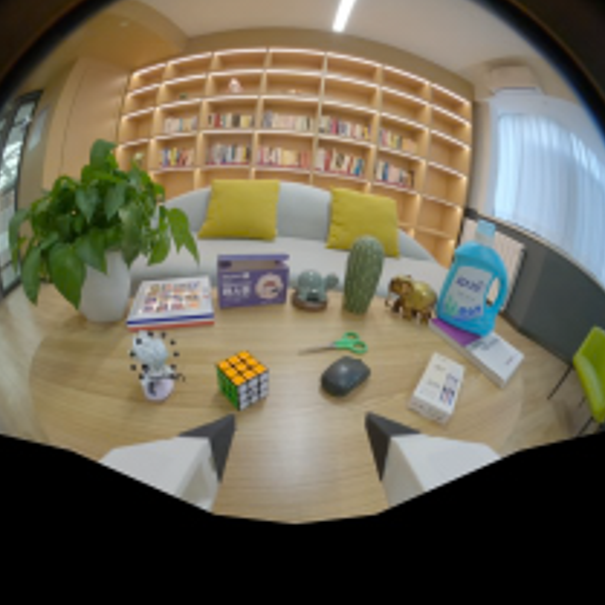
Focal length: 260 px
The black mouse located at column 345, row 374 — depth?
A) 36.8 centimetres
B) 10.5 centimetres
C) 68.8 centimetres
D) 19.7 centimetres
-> A)
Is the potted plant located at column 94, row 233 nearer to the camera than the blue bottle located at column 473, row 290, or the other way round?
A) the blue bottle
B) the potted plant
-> B)
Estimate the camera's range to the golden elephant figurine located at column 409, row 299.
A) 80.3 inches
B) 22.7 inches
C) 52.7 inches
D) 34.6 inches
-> B)
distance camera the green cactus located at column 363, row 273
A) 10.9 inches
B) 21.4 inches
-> B)
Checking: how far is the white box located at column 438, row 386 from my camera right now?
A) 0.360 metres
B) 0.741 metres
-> A)
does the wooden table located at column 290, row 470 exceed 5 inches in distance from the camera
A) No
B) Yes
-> B)
